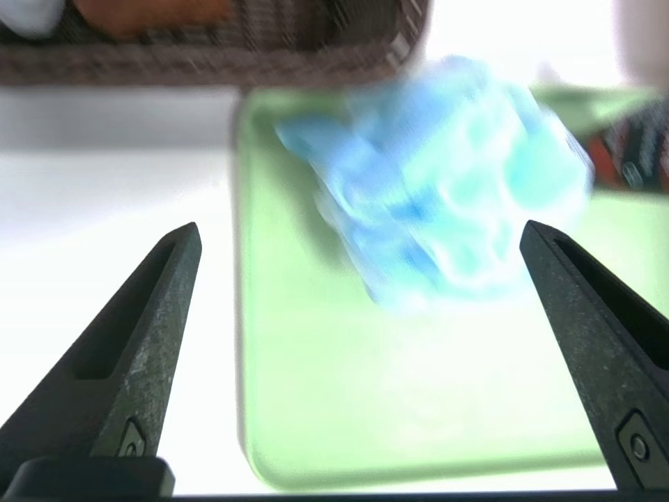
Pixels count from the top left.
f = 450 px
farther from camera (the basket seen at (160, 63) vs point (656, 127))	point (656, 127)
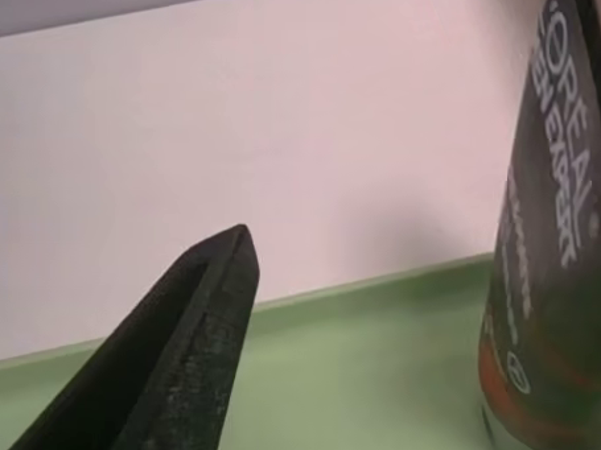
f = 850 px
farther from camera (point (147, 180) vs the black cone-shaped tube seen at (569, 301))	point (147, 180)
